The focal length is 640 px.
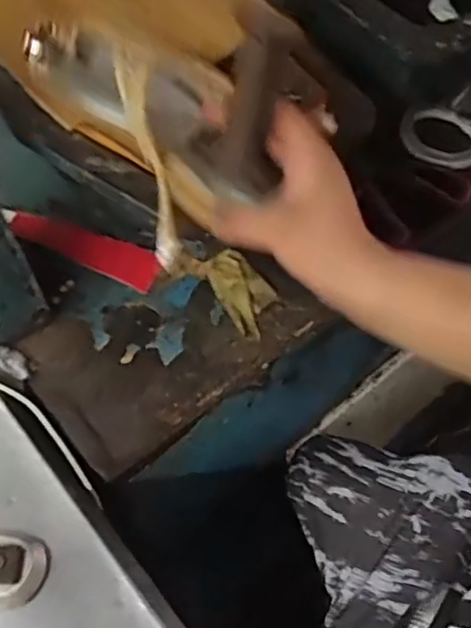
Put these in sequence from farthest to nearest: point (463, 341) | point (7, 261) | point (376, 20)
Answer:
point (376, 20), point (7, 261), point (463, 341)

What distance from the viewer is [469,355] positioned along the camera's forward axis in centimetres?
41.7

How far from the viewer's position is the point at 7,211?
2.474ft

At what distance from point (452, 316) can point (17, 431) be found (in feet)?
1.177

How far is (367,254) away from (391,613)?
323 mm

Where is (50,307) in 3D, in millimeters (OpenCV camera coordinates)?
(-176, -1, 651)

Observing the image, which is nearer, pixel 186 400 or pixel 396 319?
pixel 396 319

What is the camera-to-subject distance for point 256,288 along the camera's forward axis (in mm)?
663

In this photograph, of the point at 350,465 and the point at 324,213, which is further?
the point at 350,465

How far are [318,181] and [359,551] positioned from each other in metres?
0.383

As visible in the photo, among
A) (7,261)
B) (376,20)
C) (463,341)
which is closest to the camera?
(463,341)

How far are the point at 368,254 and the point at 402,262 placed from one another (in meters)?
0.025

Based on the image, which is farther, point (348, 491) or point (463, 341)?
point (348, 491)

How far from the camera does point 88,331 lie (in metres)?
0.655

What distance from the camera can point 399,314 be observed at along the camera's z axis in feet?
1.379

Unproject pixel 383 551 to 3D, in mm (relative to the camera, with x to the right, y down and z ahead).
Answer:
(143, 231, 584)

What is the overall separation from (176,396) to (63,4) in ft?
1.199

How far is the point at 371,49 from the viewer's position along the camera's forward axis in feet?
2.233

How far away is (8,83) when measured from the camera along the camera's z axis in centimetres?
59.1

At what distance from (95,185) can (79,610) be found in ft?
1.080

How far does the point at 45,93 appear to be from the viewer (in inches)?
21.36

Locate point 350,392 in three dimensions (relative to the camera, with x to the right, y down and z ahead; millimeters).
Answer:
(154, 106, 839)

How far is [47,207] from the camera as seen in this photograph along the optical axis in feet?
2.501
